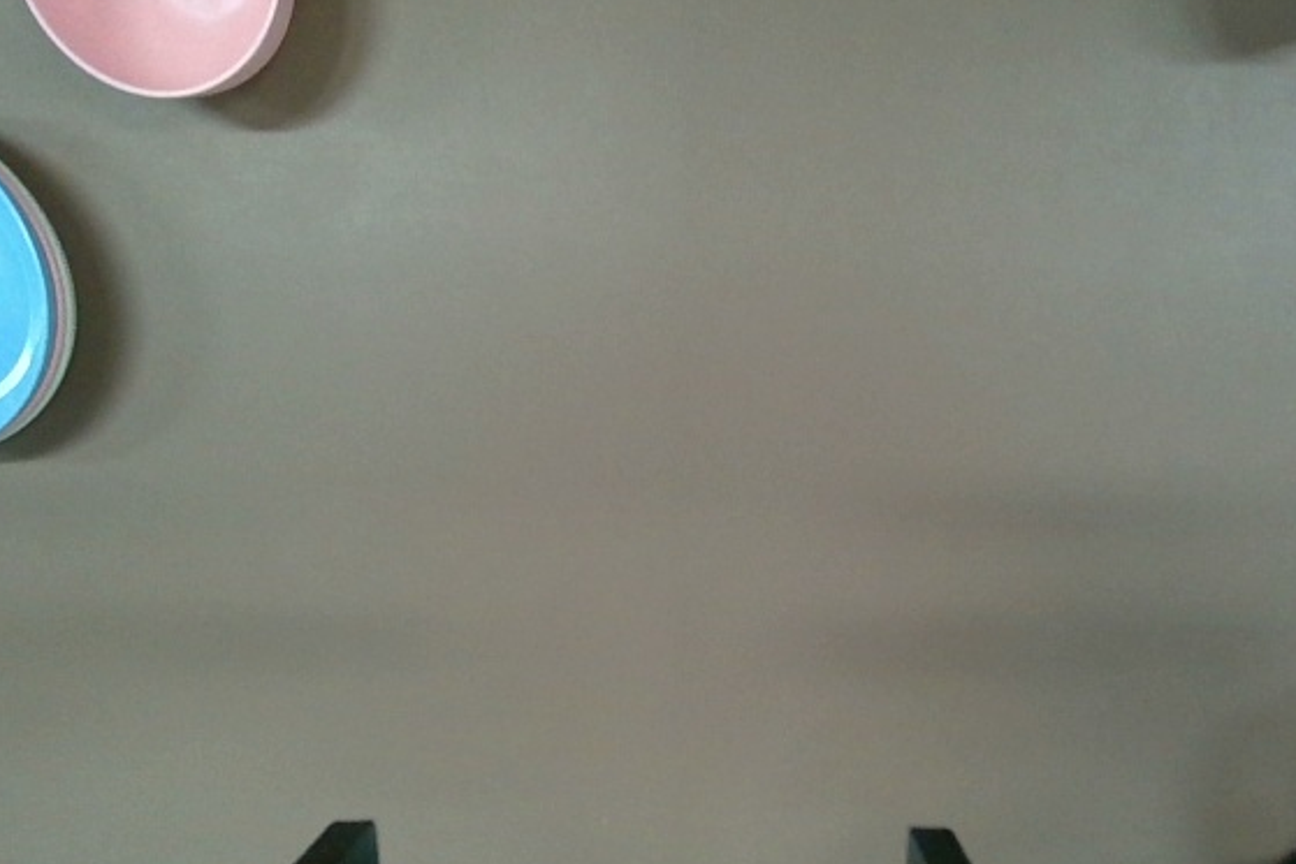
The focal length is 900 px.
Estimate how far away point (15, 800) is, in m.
0.626
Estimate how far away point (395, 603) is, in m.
0.582
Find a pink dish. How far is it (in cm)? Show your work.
Position in the image: (161, 31)
Opposite edges: (45, 30), (286, 30)
Span in pixels = 286 − 45 = 241 px
Physical span ≈ 11.9 cm
Distance = focal length × physical span / span in pixels = 900 × 11.9 / 241 = 44.4 cm
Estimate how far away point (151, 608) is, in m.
0.587
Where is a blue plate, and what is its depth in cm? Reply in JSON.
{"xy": [12, 357], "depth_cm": 52.0}
